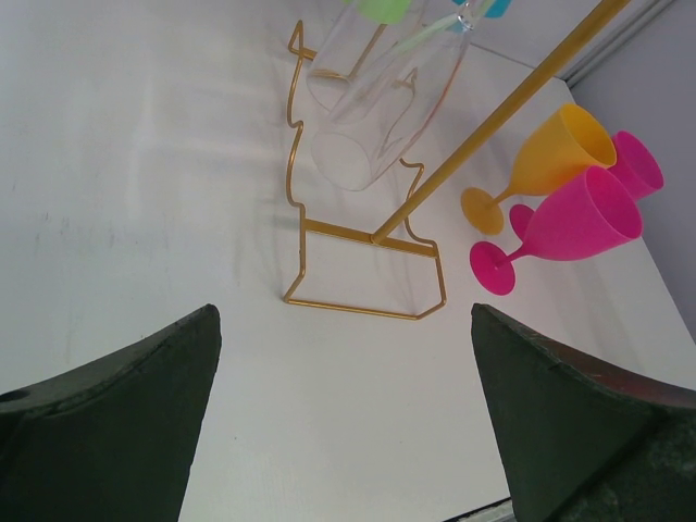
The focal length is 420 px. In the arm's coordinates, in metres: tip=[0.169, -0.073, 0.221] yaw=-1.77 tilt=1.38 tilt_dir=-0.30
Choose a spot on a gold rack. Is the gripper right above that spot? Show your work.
Gold rack: at (533, 81)
Where the gripper would land: (219, 404)
Offset right in the picture ≈ 0.108 m
Offset up in the picture ≈ 0.150 m
Picture right, in the arm's axes = (cos(yaw), sin(yaw)) = (cos(-1.77), sin(-1.77)) = (-0.198, -0.980)
Picture up, in the arm's axes = (-sin(yaw), cos(yaw)) = (0.980, -0.198)
Move = offset right × picture right + offset up × picture up = 0.108 × (-0.198, -0.980) + 0.150 × (0.980, -0.198) = (0.126, -0.136) m
Goal = tip + move = (0.169, -0.073) + (0.126, -0.136) = (0.295, -0.209) m
Length of the move = √(0.126² + (-0.136)²) = 0.185 m
Lined up (within 0.02 m)? 0.185 ≥ 0.02, so no
